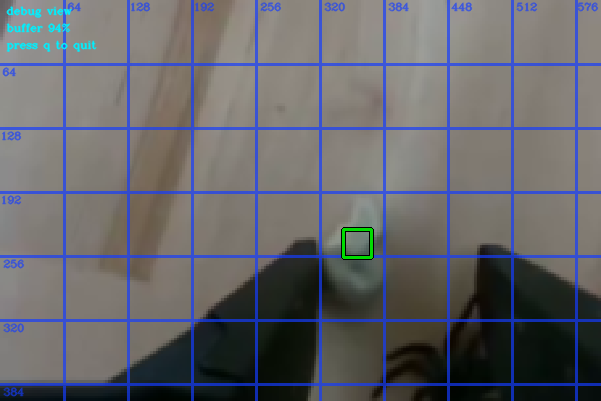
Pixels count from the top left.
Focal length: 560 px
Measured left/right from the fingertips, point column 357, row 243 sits 8 millimetres to the left.
